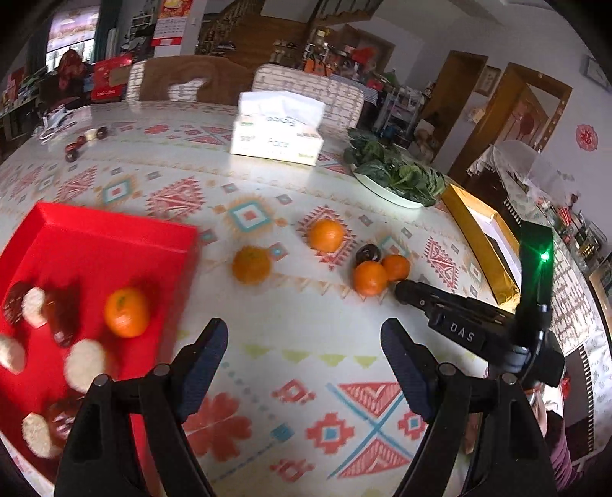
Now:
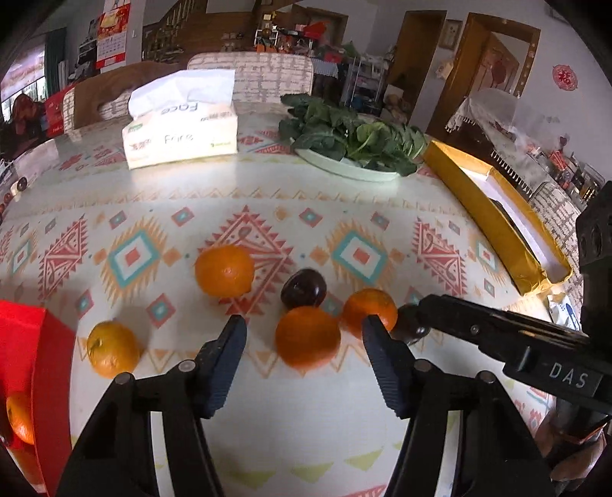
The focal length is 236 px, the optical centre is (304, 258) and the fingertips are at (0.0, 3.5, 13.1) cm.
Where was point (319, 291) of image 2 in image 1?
[377, 258]
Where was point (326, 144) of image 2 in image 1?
[378, 175]
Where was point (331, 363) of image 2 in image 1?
[377, 299]
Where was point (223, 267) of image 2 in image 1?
[328, 232]
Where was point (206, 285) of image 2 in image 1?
[313, 242]
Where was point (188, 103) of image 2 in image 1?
[288, 118]
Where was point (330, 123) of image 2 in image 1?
[382, 160]
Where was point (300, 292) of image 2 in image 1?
[367, 255]
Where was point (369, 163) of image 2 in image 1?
[404, 193]
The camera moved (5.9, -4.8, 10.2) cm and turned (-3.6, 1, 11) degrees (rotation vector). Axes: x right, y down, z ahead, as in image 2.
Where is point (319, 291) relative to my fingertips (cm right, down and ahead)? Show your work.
Match in image 1: (377, 258)
Lens distortion: small
With the camera's turn undone = (377, 258) rotated by (3.6, -1, -11) degrees = (370, 230)
Shift in y = 230 - 291 = -61 px
Pixels from centre = 230 - 258 = -28 px
Depth = (focal length · move down - pixels from centre · move ahead) / shift = (236 · (-4.8) - (-28) · 10.2) / (-61) = (-1132.8 - (-285.6)) / (-61) = -847.2 / (-61) = 13.9 cm
Right of the camera = (x - centre x) · depth / focal length = (319 - 304) · 13.9 / 236 = 0.9 cm
Down from the camera = (y - centre y) · depth / focal length = (291 - 258) · 13.9 / 236 = 1.9 cm
From the fingertips = (right, down, depth) - fingertips = (0.9, 1.9, 13.9) - (0.0, 3.5, 13.1) = (0.9, -1.6, 0.8) cm
Would the fingertips close on that exact spot? maybe
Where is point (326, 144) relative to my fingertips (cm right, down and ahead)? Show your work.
Match in image 1: (378, 175)
Lens distortion: too large to triangulate
Depth by eye ≈ 24.1 cm
Right of the camera ≈ 2.4 cm
Down from the camera ≈ -12.7 cm
From the fingertips = (right, down, depth) - fingertips = (2.4, -12.7, 24.1) - (0.0, 3.5, 13.1) = (2.4, -16.2, 11.0) cm
Would the fingertips close on that exact spot? no
